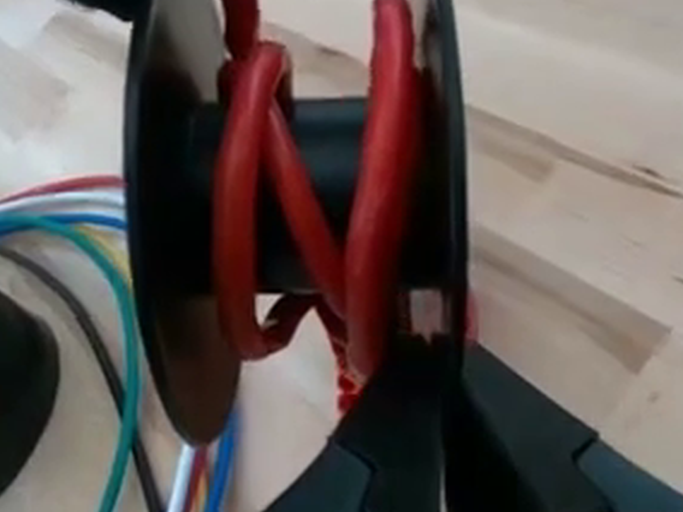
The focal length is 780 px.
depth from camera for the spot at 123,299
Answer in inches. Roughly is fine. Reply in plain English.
The distance between the lens and the spot at 123,299 is 13 inches.
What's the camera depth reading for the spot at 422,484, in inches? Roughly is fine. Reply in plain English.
The scene depth at the spot at 422,484 is 3 inches.
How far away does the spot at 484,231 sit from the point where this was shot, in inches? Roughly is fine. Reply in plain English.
The spot at 484,231 has a depth from the camera of 11 inches.
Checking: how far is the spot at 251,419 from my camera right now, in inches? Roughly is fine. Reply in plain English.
The range from the camera to the spot at 251,419 is 11 inches.
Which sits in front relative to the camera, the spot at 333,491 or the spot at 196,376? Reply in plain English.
Measured from the camera, the closer of the spot at 333,491 and the spot at 196,376 is the spot at 333,491.
